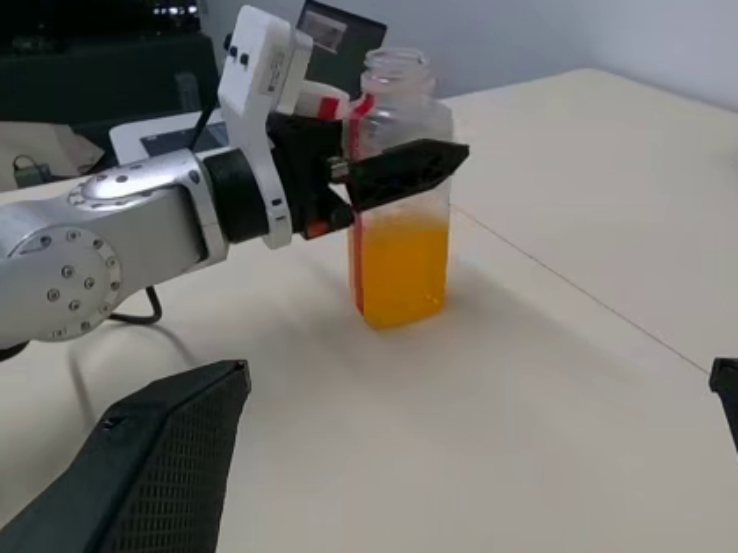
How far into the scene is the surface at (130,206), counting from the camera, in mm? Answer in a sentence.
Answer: In this image, the depth of the surface at (130,206) is roughly 324 millimeters.
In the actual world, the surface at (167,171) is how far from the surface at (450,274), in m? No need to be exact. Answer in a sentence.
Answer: The segment joining the surface at (167,171) and the surface at (450,274) has a length of 0.20 meters.
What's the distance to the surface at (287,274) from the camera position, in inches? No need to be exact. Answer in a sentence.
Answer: Seen from the camera, the surface at (287,274) lies at a depth of 19 inches.
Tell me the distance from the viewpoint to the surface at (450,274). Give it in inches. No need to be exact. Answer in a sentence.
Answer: The surface at (450,274) is at a depth of 18 inches.
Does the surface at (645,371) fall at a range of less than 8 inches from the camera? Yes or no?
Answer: No
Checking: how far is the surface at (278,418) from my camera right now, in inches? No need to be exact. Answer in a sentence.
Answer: From the lens, the surface at (278,418) is about 14 inches away.
